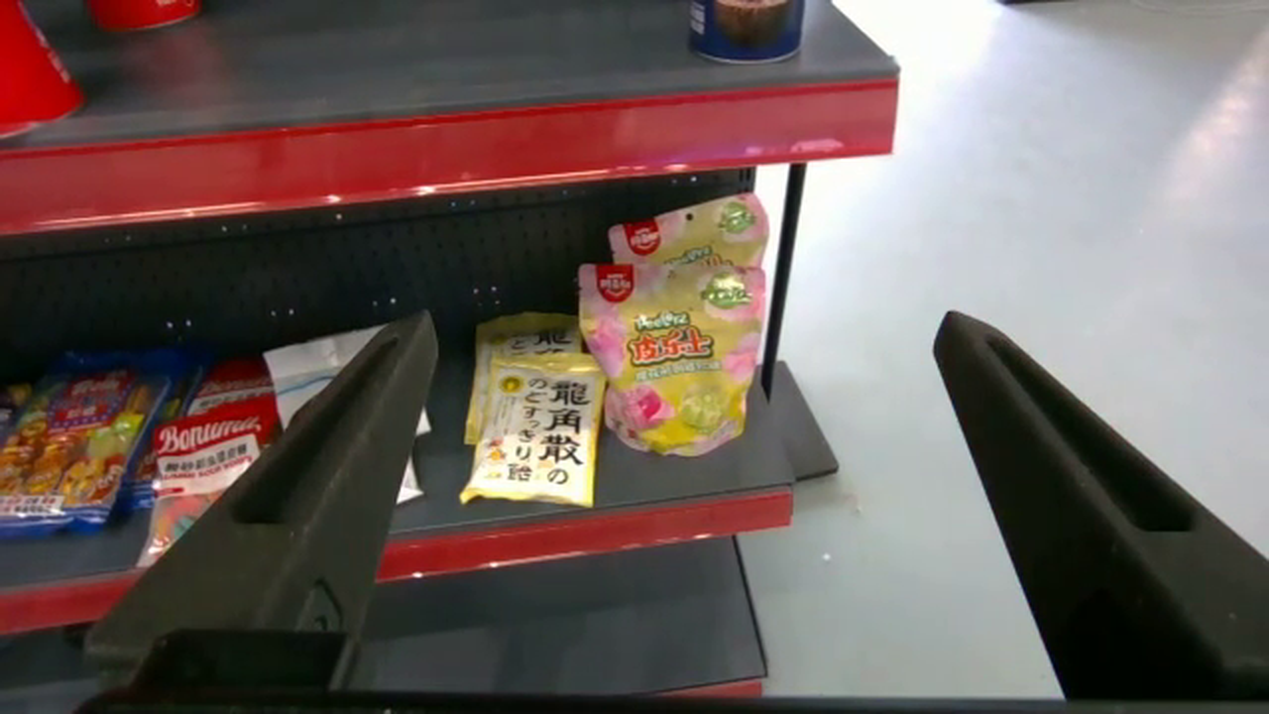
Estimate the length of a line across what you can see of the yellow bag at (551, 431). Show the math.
Actual size: about 12.1 cm
Edges: (484, 425), (596, 436)
Apparent size = sqrt((596 - 484)^2 + (436 - 425)^2) = 113 px
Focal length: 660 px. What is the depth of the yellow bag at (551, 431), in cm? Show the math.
Distance = focal length * actual size / apparent size = 660 * 12.1 / 113 = 70.7 cm
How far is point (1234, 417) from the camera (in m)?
1.396
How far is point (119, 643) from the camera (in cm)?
6.3
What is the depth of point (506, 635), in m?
0.983
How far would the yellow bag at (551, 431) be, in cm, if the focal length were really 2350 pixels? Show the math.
Distance = focal length * actual size / apparent size = 2350 * 12.1 / 113 = 251.6 cm
